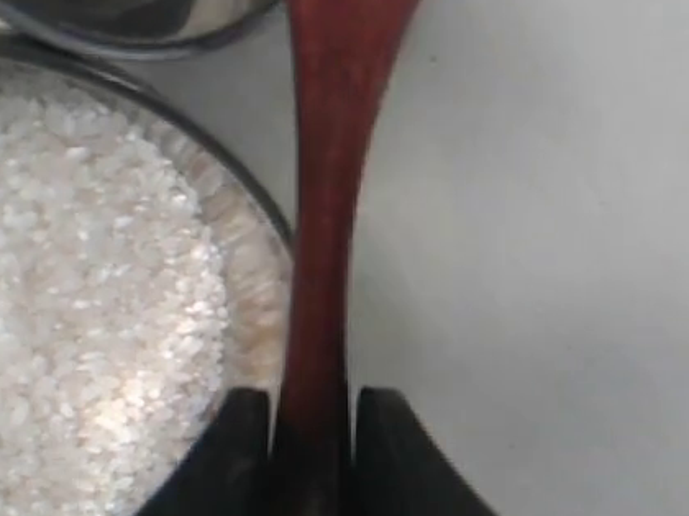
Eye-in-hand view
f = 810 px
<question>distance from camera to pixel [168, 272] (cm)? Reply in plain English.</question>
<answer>As far as I can tell, pixel [168, 272] is 17.9 cm from the camera.</answer>
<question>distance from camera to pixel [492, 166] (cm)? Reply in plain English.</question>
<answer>As far as I can tell, pixel [492, 166] is 25.0 cm from the camera.</answer>
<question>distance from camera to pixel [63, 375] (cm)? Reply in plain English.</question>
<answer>As far as I can tell, pixel [63, 375] is 17.7 cm from the camera.</answer>
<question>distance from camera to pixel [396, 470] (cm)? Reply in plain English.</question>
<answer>As far as I can tell, pixel [396, 470] is 9.2 cm from the camera.</answer>
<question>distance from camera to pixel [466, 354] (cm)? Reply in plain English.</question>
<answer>As far as I can tell, pixel [466, 354] is 27.9 cm from the camera.</answer>
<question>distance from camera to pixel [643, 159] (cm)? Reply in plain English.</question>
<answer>As far as I can tell, pixel [643, 159] is 27.5 cm from the camera.</answer>
